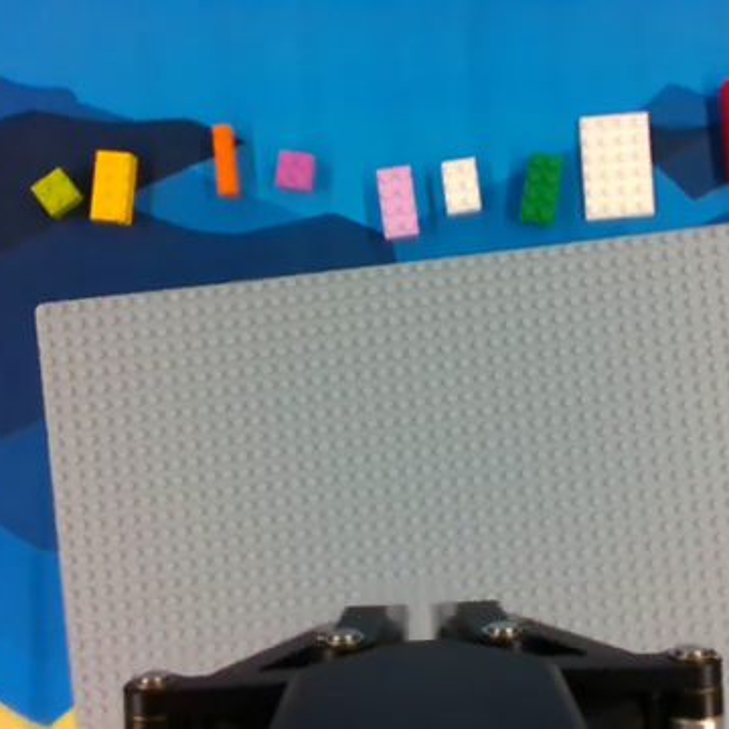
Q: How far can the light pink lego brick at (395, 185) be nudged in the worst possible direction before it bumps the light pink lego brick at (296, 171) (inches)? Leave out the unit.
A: 1
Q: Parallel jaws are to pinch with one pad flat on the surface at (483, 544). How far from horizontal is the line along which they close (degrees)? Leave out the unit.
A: 89
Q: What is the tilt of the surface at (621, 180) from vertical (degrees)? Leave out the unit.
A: 87
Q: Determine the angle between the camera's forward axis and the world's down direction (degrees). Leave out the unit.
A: 7
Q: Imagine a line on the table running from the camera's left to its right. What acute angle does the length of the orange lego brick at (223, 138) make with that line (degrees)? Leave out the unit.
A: 83
